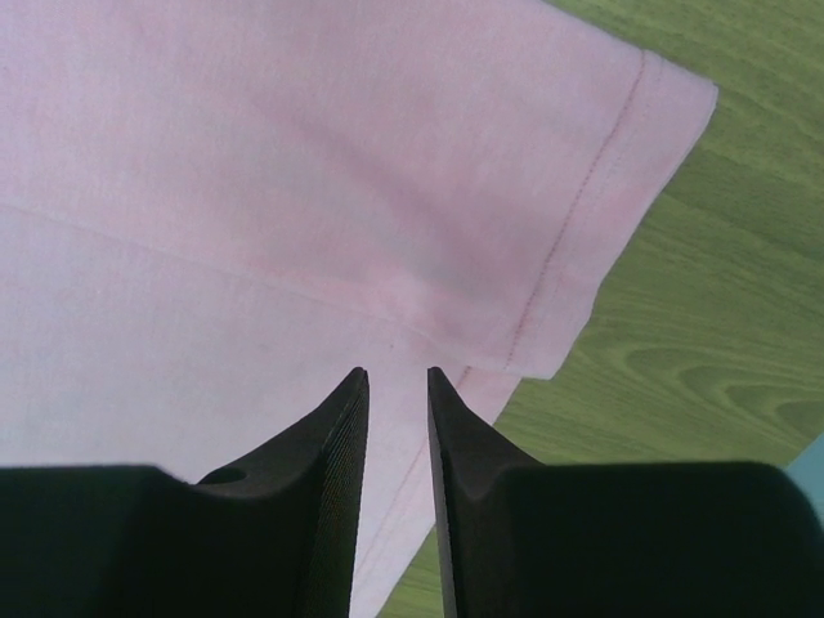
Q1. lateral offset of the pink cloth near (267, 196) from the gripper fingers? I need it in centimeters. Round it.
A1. left by 4

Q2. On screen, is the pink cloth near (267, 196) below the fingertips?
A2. no

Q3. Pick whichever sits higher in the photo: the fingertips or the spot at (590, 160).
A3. the spot at (590, 160)

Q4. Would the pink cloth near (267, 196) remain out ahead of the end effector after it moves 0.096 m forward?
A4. no

